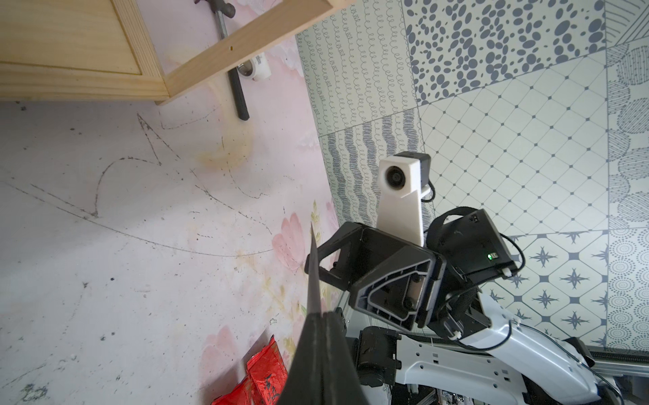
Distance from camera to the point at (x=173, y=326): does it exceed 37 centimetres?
No
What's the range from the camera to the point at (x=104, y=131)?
20.1 centimetres
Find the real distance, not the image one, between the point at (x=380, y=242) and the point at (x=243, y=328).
22.1 centimetres
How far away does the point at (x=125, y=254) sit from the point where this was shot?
20.1 centimetres
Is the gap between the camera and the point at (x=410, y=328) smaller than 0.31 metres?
Yes
